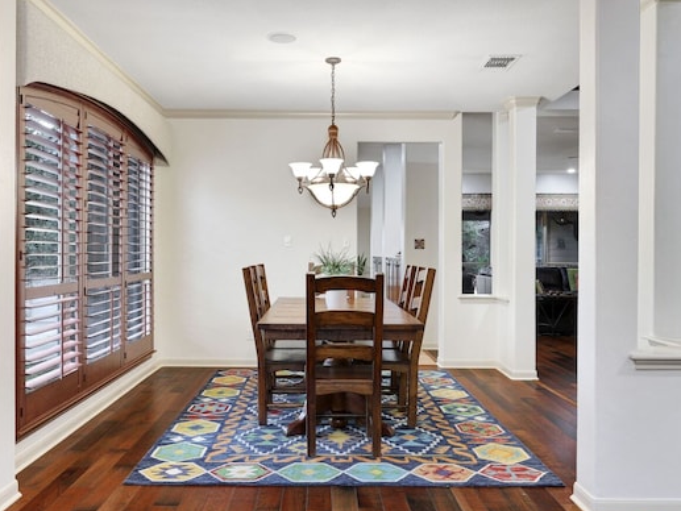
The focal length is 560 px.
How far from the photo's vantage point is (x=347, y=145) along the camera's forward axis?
5.59m

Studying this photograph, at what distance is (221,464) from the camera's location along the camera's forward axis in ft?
9.77

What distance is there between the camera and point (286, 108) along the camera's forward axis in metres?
5.38

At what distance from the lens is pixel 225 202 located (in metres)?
5.51

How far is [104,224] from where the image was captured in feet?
13.4

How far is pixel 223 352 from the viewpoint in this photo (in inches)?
218

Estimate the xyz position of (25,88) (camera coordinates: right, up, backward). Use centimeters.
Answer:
(-168, 89, -290)

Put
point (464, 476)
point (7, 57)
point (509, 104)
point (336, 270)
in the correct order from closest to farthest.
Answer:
point (7, 57)
point (464, 476)
point (336, 270)
point (509, 104)

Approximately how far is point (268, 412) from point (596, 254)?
2.47m

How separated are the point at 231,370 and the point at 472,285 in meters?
4.83

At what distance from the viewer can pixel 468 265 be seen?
9.30 meters

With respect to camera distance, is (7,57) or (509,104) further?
(509,104)

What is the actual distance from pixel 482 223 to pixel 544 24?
7095mm

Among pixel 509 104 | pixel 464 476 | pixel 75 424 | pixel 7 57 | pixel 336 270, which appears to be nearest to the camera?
pixel 7 57

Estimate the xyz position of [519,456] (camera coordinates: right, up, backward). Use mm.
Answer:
(994, -1118, -3192)

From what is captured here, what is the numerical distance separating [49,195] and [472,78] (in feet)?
10.5

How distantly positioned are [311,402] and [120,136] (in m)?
2.71

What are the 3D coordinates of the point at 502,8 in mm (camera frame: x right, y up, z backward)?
(908, 1390, -3200)

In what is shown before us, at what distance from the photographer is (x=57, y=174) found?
10.9ft

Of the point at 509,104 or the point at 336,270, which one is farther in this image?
the point at 509,104

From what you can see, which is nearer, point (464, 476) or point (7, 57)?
point (7, 57)

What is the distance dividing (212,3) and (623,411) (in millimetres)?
2869

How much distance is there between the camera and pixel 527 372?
16.9 feet
